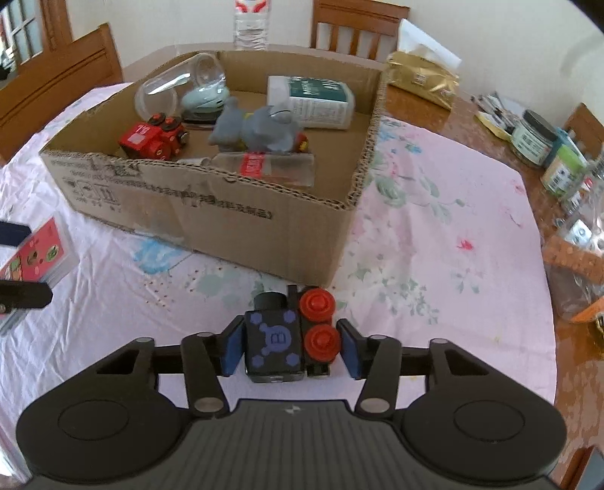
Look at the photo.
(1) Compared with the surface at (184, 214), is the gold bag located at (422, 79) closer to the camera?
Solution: nope
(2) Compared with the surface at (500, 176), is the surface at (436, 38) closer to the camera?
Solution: nope
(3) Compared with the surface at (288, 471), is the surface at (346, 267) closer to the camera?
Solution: nope
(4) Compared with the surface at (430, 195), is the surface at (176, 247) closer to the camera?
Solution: yep
